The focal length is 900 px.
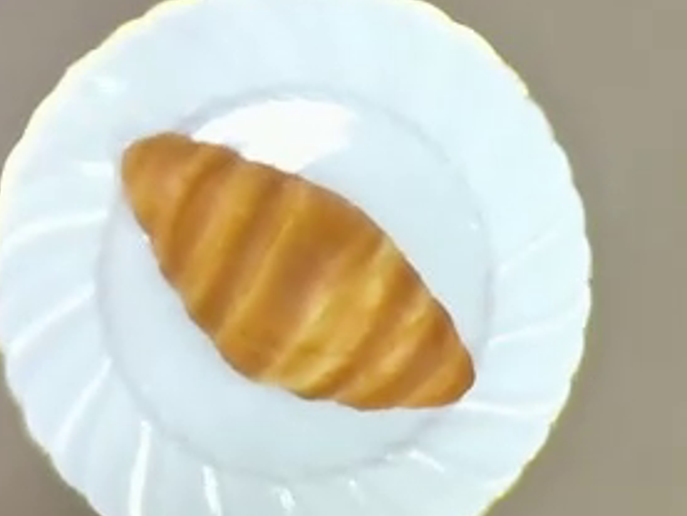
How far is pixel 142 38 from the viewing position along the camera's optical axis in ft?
1.013

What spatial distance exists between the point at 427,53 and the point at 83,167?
0.132 meters

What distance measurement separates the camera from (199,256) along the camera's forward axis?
0.297m

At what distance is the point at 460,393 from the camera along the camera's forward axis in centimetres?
32.5

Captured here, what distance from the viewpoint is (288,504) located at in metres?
0.327

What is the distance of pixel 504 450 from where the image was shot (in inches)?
13.33

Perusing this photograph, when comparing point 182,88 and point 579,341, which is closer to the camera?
point 182,88

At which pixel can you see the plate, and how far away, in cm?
(308, 105), 32.8 cm

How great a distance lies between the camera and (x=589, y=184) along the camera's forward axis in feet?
1.174

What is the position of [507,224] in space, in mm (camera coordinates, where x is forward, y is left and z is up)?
(341, -62, 13)

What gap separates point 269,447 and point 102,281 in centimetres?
8.7

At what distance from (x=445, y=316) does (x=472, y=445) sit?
0.184ft

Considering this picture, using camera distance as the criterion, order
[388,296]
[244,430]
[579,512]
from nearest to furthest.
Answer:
[388,296]
[244,430]
[579,512]

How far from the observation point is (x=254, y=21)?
318 millimetres

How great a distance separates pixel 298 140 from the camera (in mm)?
329

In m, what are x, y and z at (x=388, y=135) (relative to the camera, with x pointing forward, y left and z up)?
(0.334, -0.016, 0.046)

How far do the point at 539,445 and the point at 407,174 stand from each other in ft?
0.381

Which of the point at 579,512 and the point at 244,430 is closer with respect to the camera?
the point at 244,430
